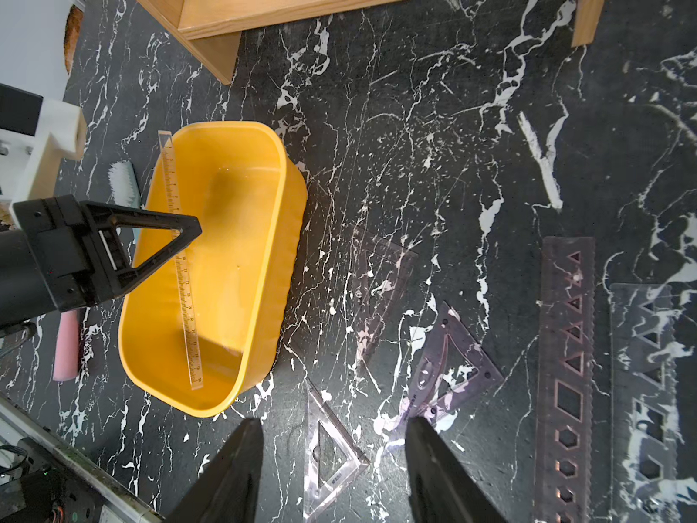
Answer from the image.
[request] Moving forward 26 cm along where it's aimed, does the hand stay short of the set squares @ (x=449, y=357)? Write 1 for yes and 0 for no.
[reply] 0
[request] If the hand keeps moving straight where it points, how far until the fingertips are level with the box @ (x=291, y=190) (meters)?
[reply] About 0.196 m.
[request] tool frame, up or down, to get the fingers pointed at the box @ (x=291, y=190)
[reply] The gripper should go up.
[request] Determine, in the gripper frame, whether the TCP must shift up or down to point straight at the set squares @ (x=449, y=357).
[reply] You'd move down.
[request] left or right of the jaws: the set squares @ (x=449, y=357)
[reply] From what I can see, right.
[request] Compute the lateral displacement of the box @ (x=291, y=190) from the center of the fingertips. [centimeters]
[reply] It comes to 4.1 cm left.
